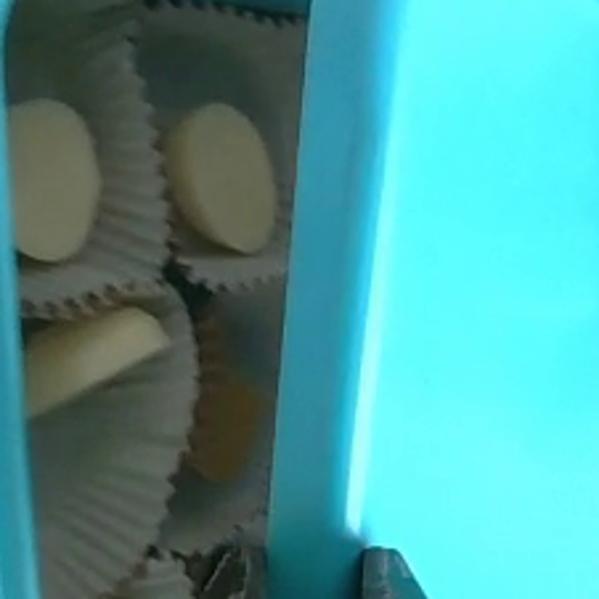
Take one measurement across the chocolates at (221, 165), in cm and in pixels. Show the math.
True span ~ 3.3 cm
Endpoints: (221, 104), (221, 247)
Span in pixels = 247 - 104 = 143 px
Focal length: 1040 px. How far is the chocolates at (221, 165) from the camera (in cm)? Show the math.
Distance = focal length * true span / span in pixels = 1040 * 3.3 / 143 = 24.0 cm
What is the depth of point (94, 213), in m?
0.211
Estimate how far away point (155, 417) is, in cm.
22.8
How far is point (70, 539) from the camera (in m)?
0.219
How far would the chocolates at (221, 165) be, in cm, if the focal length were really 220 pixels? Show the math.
Distance = focal length * true span / span in pixels = 220 * 3.3 / 143 = 5.1 cm
